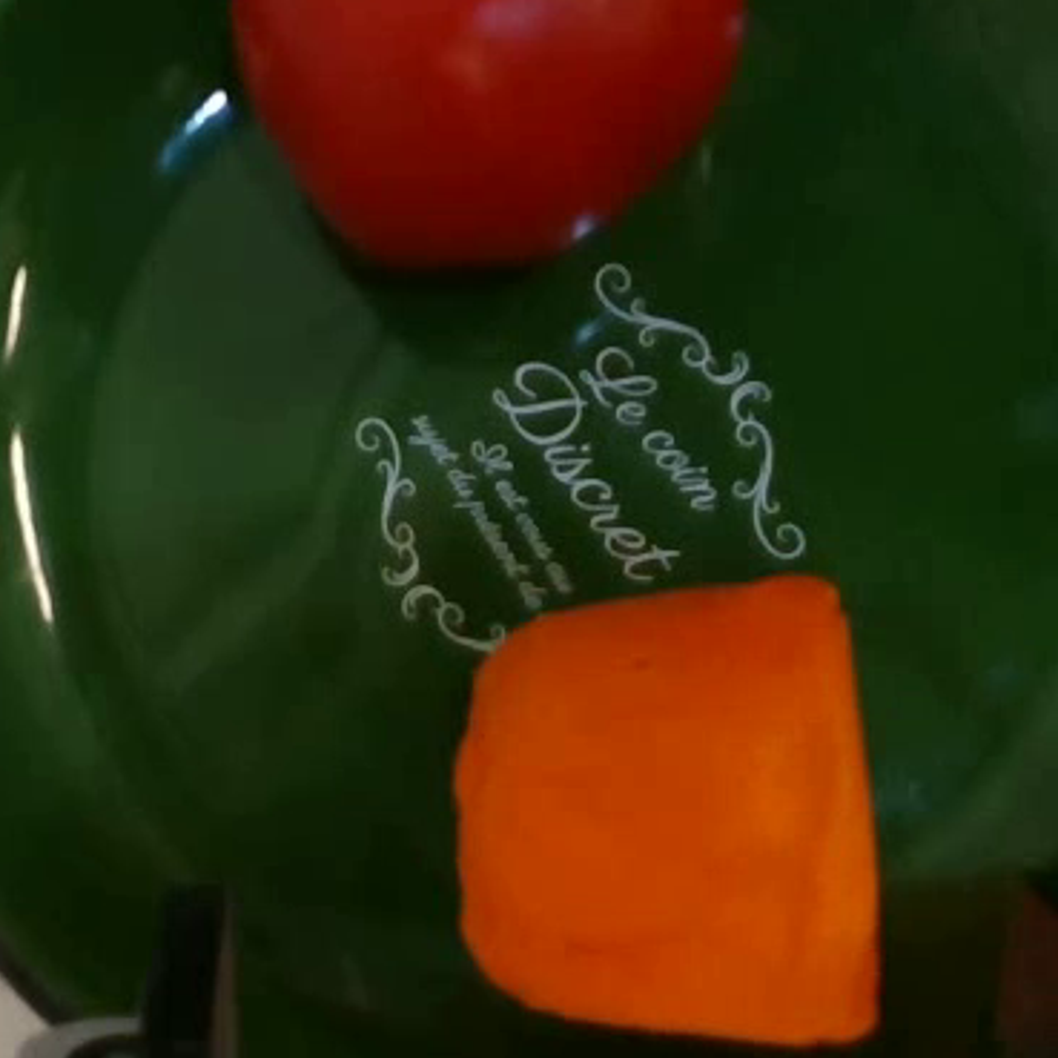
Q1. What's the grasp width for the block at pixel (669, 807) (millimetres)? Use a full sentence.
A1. The width of the block at pixel (669, 807) is 50 mm.

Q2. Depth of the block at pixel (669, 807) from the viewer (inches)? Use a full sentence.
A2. The block at pixel (669, 807) has a depth from the camera of 8.2 in.

